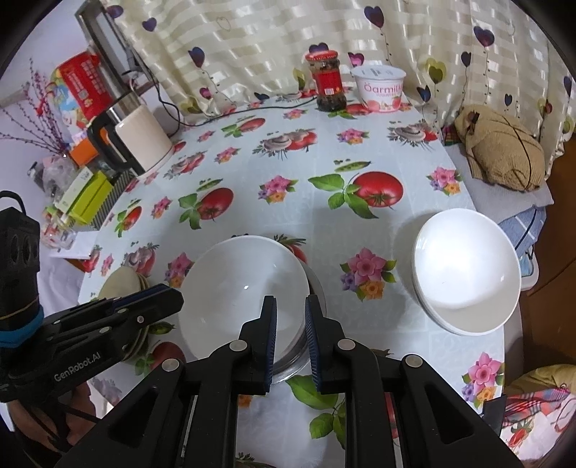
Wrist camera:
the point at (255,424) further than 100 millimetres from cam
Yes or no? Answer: yes
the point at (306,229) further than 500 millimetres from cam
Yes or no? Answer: no
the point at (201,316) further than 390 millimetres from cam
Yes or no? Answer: no
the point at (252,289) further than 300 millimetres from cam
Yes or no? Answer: no
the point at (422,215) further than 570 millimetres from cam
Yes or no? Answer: no
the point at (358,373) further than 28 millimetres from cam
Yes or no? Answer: yes
